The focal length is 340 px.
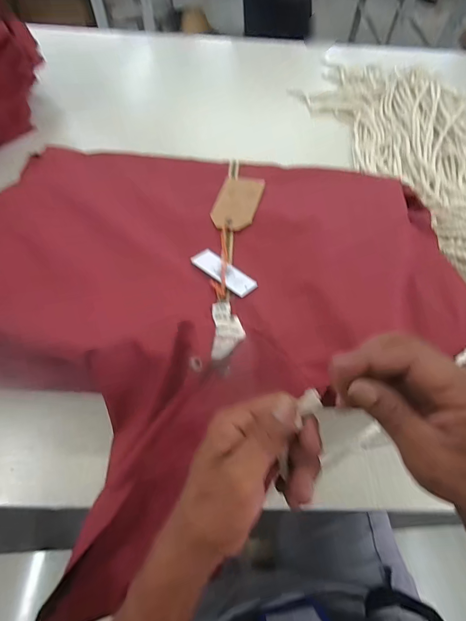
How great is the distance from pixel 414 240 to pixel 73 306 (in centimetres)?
42.2

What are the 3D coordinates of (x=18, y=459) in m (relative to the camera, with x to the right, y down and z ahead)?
(-0.299, 0.208, 0.471)

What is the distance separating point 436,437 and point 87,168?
51.9cm

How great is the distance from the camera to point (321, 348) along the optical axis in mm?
359

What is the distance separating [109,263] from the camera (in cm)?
38.8

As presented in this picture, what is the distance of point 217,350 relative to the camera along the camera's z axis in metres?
0.352

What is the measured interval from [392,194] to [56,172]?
47.9cm

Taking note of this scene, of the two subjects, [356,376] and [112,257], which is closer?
[356,376]

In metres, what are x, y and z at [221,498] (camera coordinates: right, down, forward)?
(-0.007, 0.112, 0.200)

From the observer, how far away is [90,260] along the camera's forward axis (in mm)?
384

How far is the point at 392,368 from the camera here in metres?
0.203

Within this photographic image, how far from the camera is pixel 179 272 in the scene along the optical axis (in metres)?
0.402

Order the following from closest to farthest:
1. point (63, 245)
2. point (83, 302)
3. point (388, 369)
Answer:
point (388, 369) < point (83, 302) < point (63, 245)

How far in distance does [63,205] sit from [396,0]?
257.6 cm

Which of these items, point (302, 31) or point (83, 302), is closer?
point (83, 302)

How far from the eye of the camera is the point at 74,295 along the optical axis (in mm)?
354

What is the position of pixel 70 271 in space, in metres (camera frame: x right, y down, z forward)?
(-0.178, -0.042, 0.371)

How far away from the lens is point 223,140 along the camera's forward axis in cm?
84.9

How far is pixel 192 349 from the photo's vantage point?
344 millimetres

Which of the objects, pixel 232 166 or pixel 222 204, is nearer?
pixel 222 204

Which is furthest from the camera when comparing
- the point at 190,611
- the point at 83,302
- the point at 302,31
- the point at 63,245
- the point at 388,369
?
the point at 302,31

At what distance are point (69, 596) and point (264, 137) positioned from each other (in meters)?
0.887

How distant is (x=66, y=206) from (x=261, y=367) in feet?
1.013
